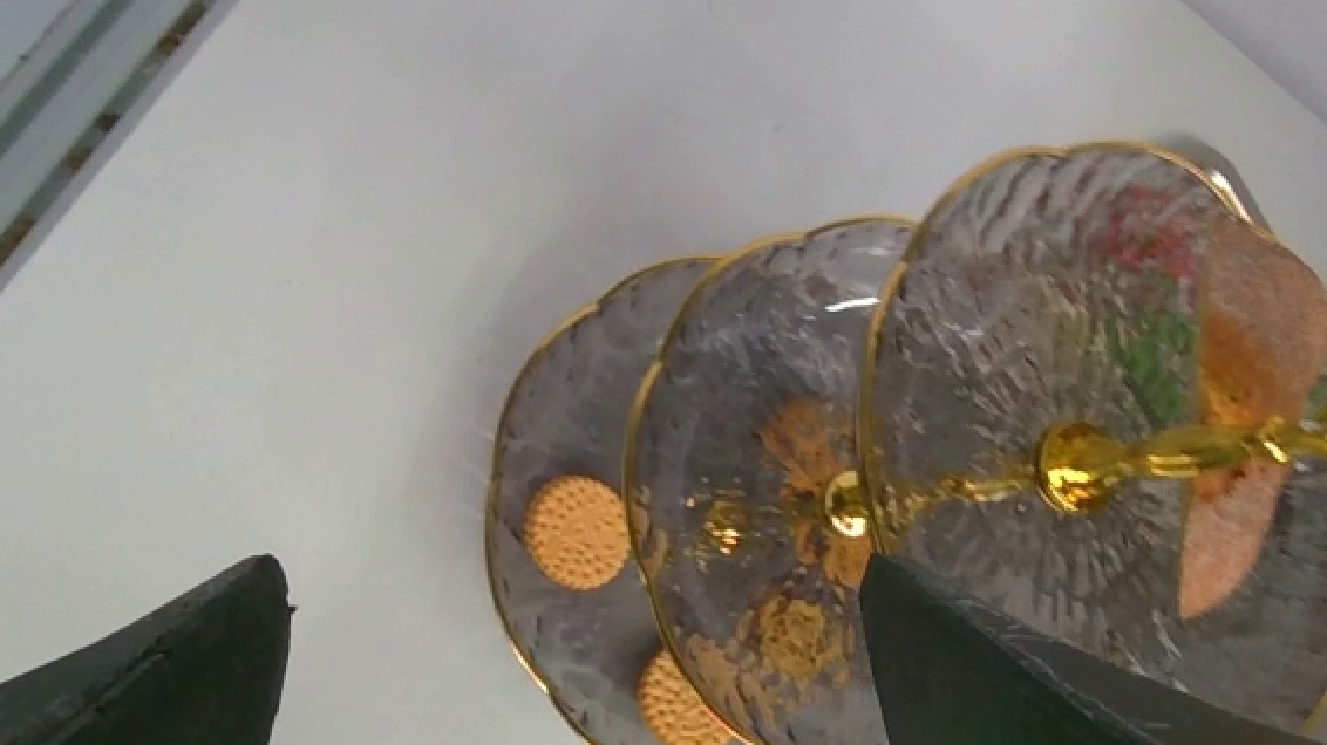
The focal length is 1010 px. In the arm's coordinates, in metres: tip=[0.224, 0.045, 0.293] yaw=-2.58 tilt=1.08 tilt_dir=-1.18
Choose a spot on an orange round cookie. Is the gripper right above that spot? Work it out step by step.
Orange round cookie: at (577, 532)
Spot straight below the gripper: (381, 611)
Offset right in the image ≈ 0.081 m
Offset up in the image ≈ 0.033 m
Image right, in the arm's axes = (cos(yaw), sin(yaw)) = (cos(-2.58), sin(-2.58)) = (-0.846, -0.533)
Image up, in the arm's axes = (-sin(yaw), cos(yaw)) = (0.533, -0.846)
Move = offset right × image right + offset up × image up = 0.081 × (-0.846, -0.533) + 0.033 × (0.533, -0.846) = (-0.051, -0.071) m
Target = tip + move = (0.224, 0.045) + (-0.051, -0.071) = (0.173, -0.026) m
Distance to move = √((-0.051)² + (-0.071)²) = 0.087 m
Lined up (within 0.02 m)? 0.087 ≥ 0.02, so no
